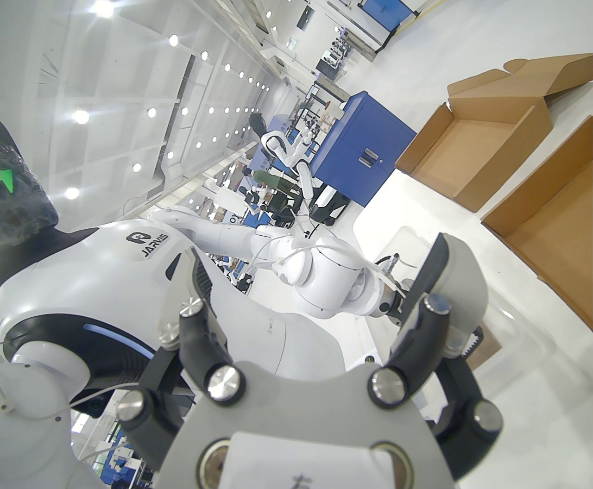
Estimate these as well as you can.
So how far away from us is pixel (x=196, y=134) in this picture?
4.883 m.
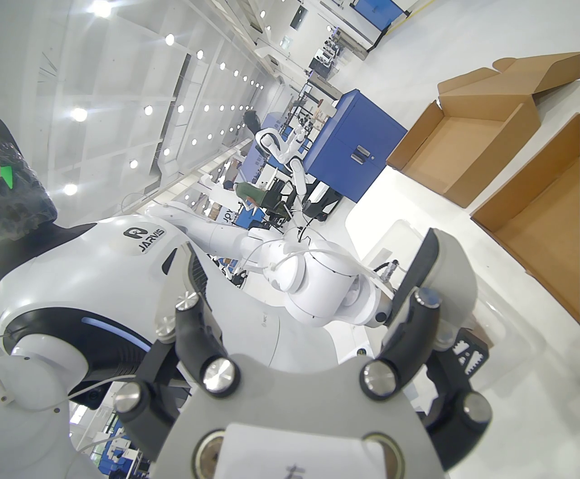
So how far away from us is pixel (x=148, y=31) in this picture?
2.753 m.
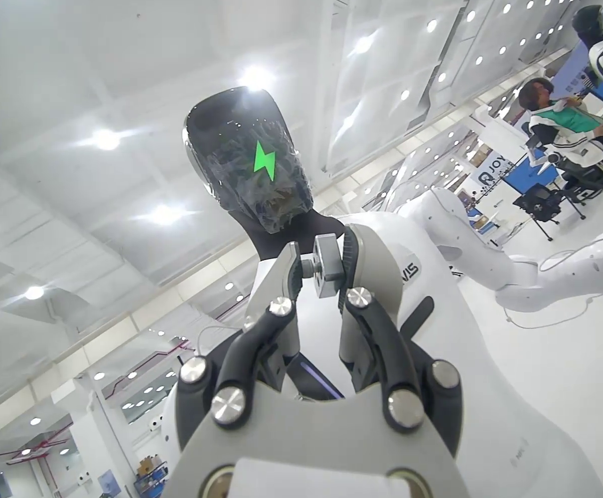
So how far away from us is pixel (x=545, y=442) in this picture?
0.280 m.
